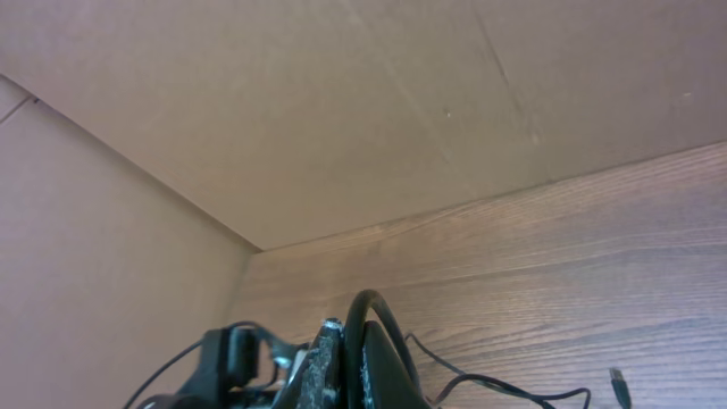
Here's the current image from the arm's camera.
- Is the surface at (533, 291) farther from the camera than the surface at (423, 223), or is it the other way around?
- That's the surface at (423, 223).
- Work out how far the surface at (156, 198) is from the camera's viewpoint. [cm] A rough figure will do.
- The camera is 99cm from the surface at (156, 198).
- I need the actual distance from the surface at (533, 291) to the surface at (156, 198), not the on-screen one. [cm] A rough figure will do.
- The distance is about 94cm.
- If I'm looking through this camera, how far away is the surface at (435, 36)? [cm] A rough figure will do.
- Depth: 49cm.
- Estimate how far from the lens the surface at (89, 374) is. [cm] A rough figure will do.
- Depth: 80cm.
